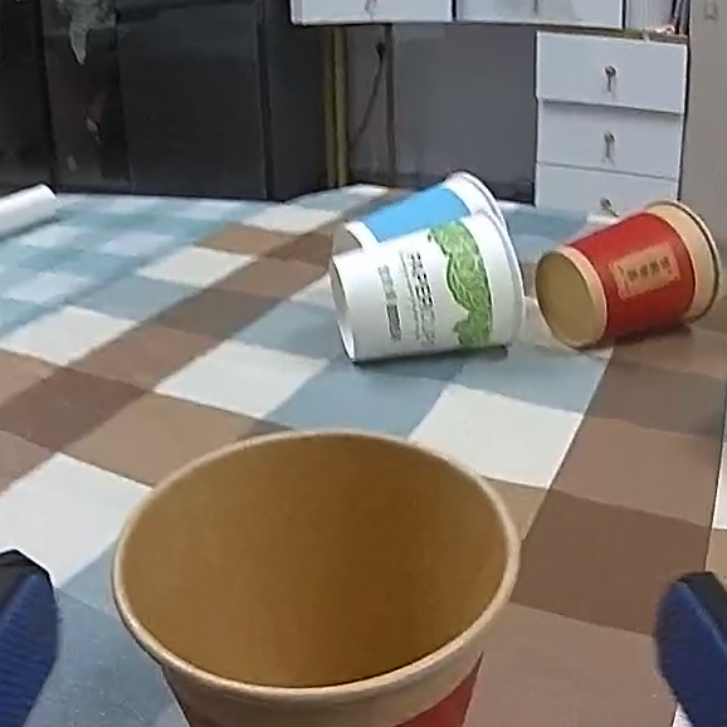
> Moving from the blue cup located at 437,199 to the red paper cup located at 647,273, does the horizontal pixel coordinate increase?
Yes.
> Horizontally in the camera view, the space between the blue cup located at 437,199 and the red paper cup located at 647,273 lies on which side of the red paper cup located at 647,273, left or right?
Left.
